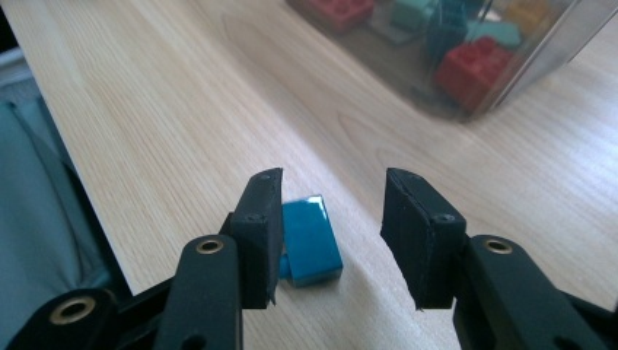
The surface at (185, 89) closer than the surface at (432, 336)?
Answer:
no
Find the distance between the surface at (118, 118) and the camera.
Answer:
Looks like 17.7 centimeters.
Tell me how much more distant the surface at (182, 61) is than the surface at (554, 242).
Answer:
6.8 centimeters, approximately.
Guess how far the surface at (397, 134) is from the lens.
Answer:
The camera is 16.9 centimeters from the surface at (397, 134).
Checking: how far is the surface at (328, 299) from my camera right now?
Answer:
Maybe 12.4 centimeters.
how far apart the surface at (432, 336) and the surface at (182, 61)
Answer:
Roughly 20.3 centimeters in a straight line.
